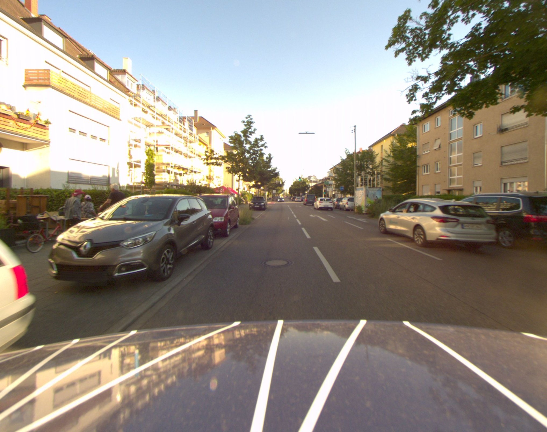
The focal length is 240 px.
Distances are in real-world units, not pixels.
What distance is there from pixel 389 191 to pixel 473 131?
19308 millimetres

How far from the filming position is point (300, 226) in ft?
46.6

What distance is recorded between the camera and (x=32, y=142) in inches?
509

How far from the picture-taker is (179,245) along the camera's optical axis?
526 cm

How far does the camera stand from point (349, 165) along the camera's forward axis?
137 ft

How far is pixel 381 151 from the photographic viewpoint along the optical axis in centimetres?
4486

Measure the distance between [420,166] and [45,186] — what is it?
37759mm

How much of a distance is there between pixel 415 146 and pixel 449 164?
49.8ft

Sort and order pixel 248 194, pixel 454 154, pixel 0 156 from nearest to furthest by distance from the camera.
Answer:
pixel 0 156 → pixel 454 154 → pixel 248 194

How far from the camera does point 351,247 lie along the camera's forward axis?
8.22 m

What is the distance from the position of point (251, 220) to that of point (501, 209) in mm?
12446

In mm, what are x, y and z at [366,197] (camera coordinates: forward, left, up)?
(21111, -8164, 1608)

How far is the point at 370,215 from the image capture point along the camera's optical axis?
1838 cm

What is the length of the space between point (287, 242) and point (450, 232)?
504 centimetres

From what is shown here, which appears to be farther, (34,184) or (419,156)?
(419,156)

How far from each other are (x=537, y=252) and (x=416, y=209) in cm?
314

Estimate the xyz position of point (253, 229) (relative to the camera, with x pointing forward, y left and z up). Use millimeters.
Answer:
(12165, 976, -657)

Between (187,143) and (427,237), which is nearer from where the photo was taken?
(427,237)

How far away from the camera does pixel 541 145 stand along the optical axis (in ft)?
54.8

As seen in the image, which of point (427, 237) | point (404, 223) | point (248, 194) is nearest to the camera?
point (427, 237)

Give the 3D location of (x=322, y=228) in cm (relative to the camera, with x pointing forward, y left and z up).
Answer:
(1297, -263, -65)

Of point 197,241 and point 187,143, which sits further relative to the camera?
point 187,143

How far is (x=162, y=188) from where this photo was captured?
26.7m
